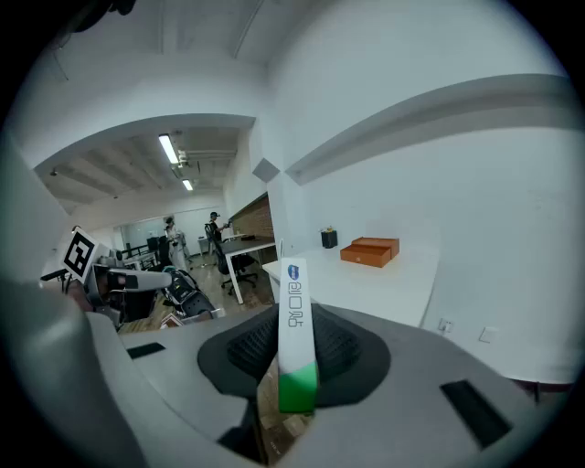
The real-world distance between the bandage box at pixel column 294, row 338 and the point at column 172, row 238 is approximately 16 feet.
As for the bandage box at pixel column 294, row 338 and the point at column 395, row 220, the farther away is the point at column 395, row 220.
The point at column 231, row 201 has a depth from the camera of 14 feet.
